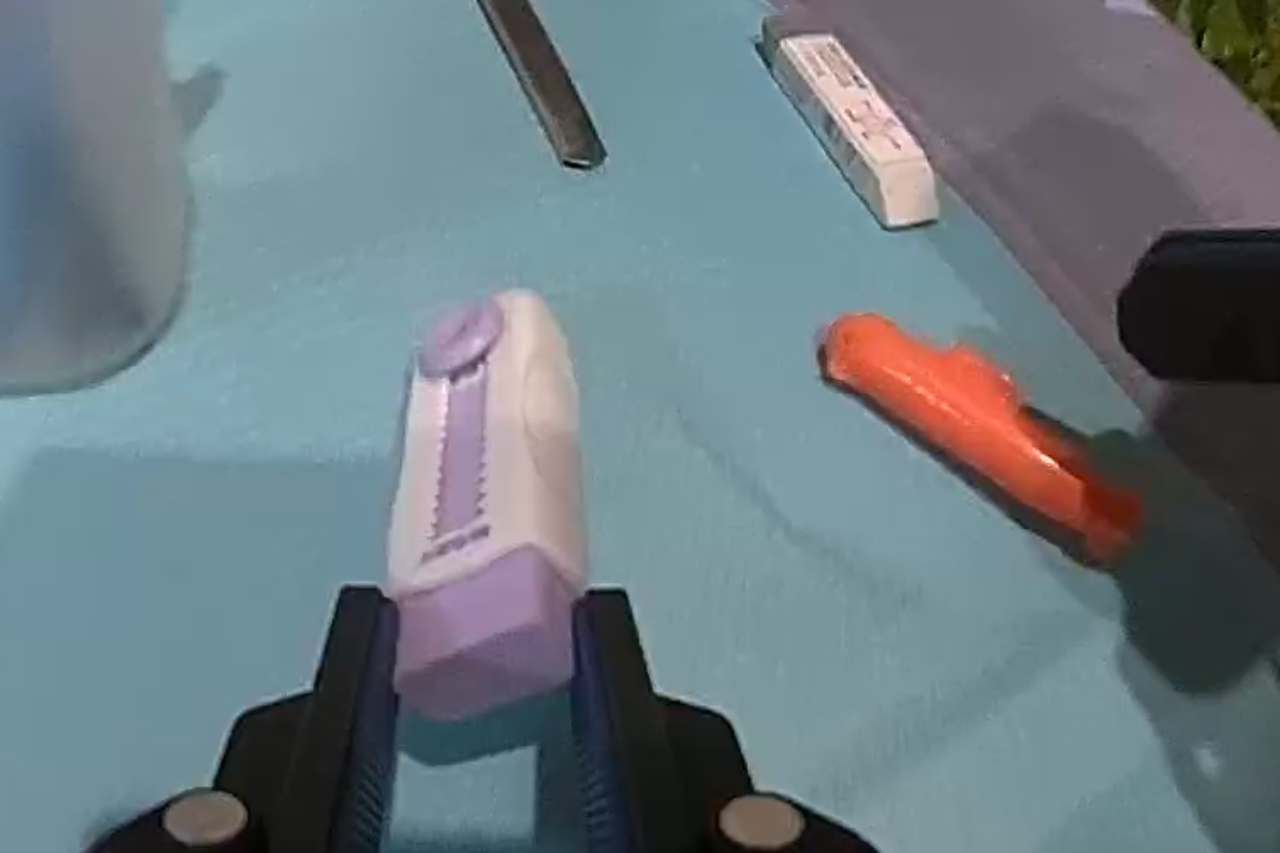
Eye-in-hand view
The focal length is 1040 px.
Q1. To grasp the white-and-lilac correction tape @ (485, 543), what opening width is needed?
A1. 24 millimetres.

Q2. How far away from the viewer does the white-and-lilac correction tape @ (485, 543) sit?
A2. 120 millimetres.

